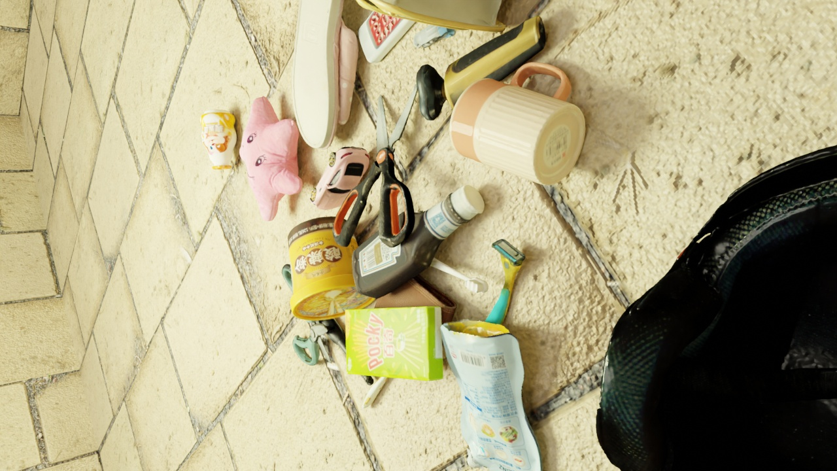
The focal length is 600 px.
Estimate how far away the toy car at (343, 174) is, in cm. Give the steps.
Edge pixels: (356, 146), (325, 209)
True size across the view ≈ 9.9 cm
Size in pixels = √((356 - 325)² + (209 - 146)²) = 70 px
Distance from the camera = focal length · true size / size in pixels = 600 · 9.9 / 70 = 84.9 cm
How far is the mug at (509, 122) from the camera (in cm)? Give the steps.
Edge pixels: (449, 122), (585, 123)
True size across the view ≈ 13.3 cm
Size in pixels = √((585 - 449)² + (123 - 122)²) = 136 px
Distance from the camera = focal length · true size / size in pixels = 600 · 13.3 / 136 = 58.7 cm
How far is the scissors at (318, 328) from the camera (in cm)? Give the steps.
Edge pixels: (289, 265), (304, 363)
True size across the view ≈ 15.7 cm
Size in pixels = √((304 - 289)² + (363 - 265)²) = 99 px
Distance from the camera = focal length · true size / size in pixels = 600 · 15.7 / 99 = 95.2 cm
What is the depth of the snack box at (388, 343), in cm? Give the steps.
Edge pixels: (345, 345), (442, 345)
True size across the view ≈ 12.0 cm
Size in pixels = 442 - 345 = 97 px
Distance from the camera = focal length · true size / size in pixels = 600 · 12.0 / 97 = 74.2 cm
